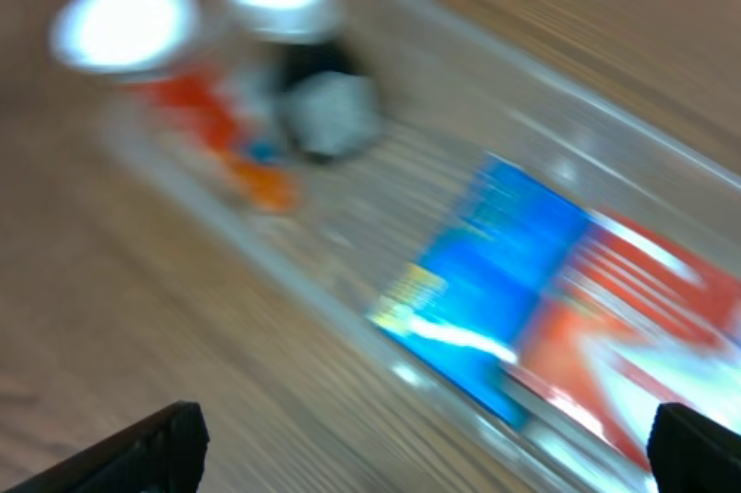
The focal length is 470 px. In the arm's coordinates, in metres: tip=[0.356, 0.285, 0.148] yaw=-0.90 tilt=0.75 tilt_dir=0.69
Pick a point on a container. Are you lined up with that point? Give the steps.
Container: pixel (475, 100)
Going straight down, the gripper lands at: (427, 418)
Offset right in the image ~ 0.029 m
Offset up in the image ~ 0.196 m
Image right, in the arm's axes = (cos(yaw), sin(yaw)) = (cos(-0.90), sin(-0.90)) = (0.622, -0.783)
Image up, in the arm's axes = (-sin(yaw), cos(yaw)) = (0.783, 0.622)
Move = offset right * image right + offset up * image up = 0.029 * (0.622, -0.783) + 0.196 * (0.783, 0.622) = (0.172, 0.099) m
Target = tip + move = (0.356, 0.285) + (0.172, 0.099) = (0.528, 0.384) m
Length of the move = sqrt(0.172**2 + 0.099**2) = 0.198 m
Lined up (within 0.02 m)? 0.198 >= 0.02, so no
